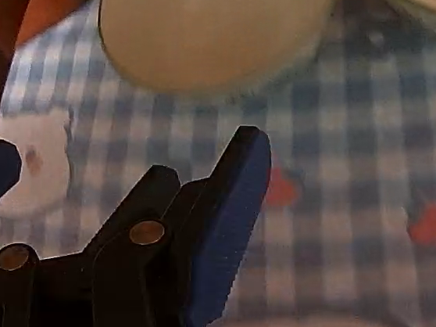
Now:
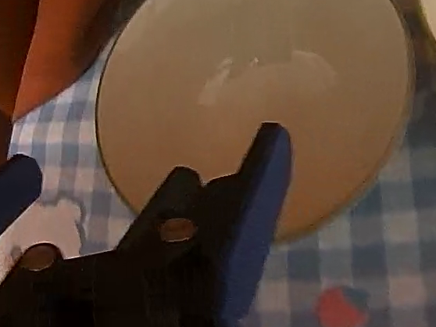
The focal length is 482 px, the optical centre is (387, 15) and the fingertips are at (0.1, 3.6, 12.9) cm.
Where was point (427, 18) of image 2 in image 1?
out of view
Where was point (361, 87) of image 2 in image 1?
[308, 8]
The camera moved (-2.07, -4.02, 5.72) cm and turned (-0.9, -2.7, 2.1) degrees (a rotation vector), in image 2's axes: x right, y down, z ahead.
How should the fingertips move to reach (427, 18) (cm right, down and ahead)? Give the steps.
Match in image 1: out of view, so can't triangulate
Depth ≈ 16.8 cm
Right of the camera = (x - centre x) · depth / focal length = (427 - 387) · 16.8 / 482 = 1.4 cm
Down from the camera = (y - centre y) · depth / focal length = (18 - 15) · 16.8 / 482 = 0.1 cm
Offset = (right, down, depth) - fingertips = (1.4, 0.1, 16.8) - (0.1, 3.6, 12.9) = (1.3, -3.5, 3.9) cm
Would the fingertips close on that exact spot? no
